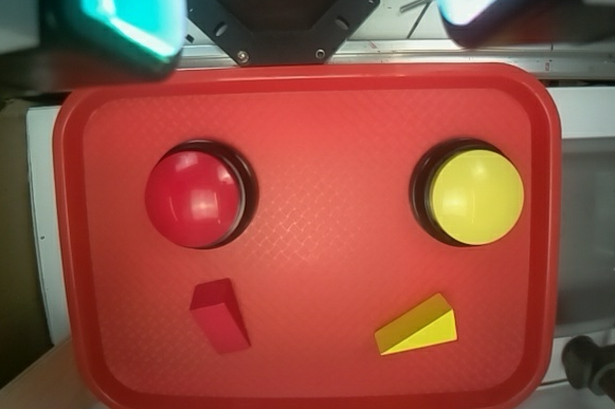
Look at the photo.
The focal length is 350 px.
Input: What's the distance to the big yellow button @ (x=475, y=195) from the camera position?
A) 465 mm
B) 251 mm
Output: B
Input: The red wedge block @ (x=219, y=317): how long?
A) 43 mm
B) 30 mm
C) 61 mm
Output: C
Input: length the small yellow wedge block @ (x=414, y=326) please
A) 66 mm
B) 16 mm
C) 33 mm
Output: A
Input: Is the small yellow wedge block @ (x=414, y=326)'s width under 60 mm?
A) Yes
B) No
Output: A
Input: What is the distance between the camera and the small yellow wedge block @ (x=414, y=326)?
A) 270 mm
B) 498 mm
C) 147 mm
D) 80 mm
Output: A
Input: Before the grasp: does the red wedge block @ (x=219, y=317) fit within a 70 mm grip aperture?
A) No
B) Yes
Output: B
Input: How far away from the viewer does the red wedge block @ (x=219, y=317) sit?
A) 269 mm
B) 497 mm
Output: A
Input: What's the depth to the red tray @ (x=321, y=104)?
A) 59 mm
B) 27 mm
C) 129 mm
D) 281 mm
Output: D
